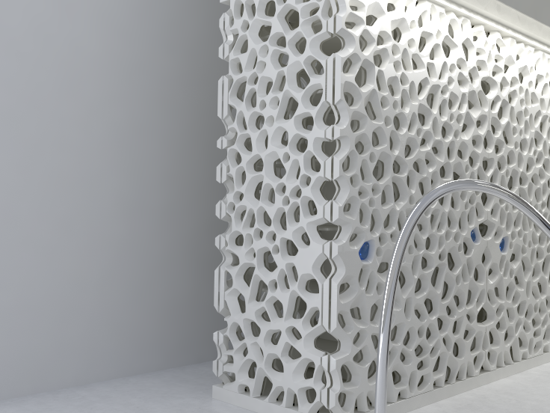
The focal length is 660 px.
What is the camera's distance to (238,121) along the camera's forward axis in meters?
5.08

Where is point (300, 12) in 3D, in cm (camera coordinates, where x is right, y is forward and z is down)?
(17, 462, -135)

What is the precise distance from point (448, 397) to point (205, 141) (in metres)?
3.20

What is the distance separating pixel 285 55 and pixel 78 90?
253 cm

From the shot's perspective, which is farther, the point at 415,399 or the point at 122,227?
the point at 122,227

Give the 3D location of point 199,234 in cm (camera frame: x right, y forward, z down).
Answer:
(-73, 639, 27)

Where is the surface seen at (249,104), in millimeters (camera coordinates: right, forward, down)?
(-189, 5023, -772)

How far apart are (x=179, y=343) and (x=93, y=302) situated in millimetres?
1014

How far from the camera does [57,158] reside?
17.7 ft

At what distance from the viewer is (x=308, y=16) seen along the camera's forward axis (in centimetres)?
461

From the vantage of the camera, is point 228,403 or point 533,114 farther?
point 533,114

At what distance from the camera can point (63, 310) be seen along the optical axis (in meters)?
5.42

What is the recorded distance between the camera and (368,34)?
4571 millimetres

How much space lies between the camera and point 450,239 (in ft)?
17.5

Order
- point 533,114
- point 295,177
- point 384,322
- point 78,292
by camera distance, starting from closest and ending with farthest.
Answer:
point 384,322, point 295,177, point 78,292, point 533,114

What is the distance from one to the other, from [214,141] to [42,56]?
184cm

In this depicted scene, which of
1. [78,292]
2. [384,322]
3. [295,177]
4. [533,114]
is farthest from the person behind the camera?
[533,114]

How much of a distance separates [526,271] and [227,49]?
357 centimetres

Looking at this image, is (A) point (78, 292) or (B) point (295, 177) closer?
(B) point (295, 177)

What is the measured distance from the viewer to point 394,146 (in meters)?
4.83

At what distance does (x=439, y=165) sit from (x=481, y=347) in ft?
5.53

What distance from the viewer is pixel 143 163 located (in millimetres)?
5947

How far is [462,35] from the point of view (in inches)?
214
